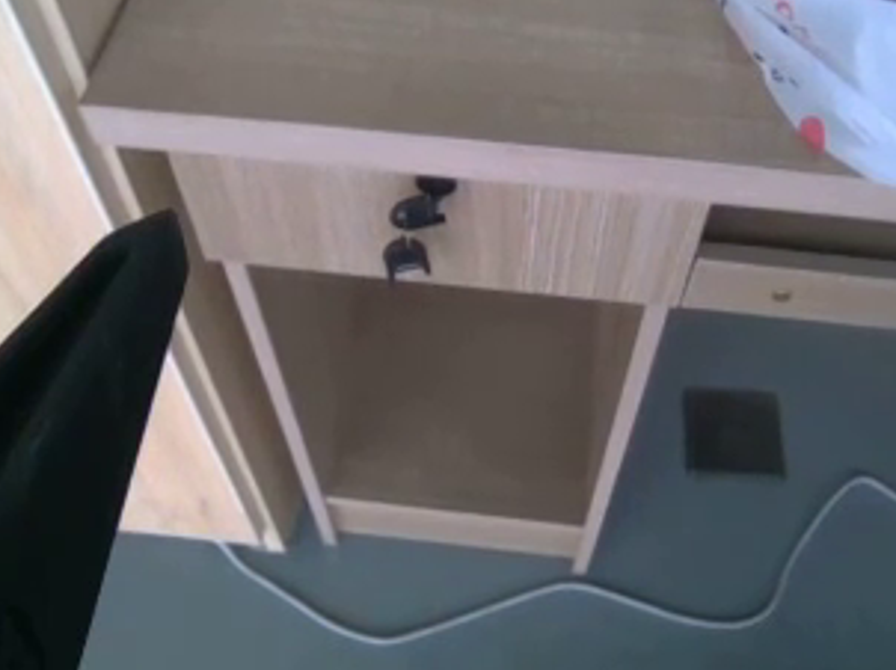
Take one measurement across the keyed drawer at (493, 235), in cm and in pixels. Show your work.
True size ≈ 28.2 cm
Edge pixels: (189, 205), (688, 255)
Size in pixels = √((688 − 189)² + (255 − 205)²) = 501 px
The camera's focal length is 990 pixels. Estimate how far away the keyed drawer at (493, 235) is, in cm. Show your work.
Depth = focal length × true size ÷ size in pixels = 990 × 28.2 ÷ 501 = 55.7 cm
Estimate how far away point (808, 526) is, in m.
1.066
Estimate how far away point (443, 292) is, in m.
1.063
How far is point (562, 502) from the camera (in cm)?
94.3
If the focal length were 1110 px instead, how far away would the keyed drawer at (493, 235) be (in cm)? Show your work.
Depth = focal length × true size ÷ size in pixels = 1110 × 28.2 ÷ 501 = 62.5 cm
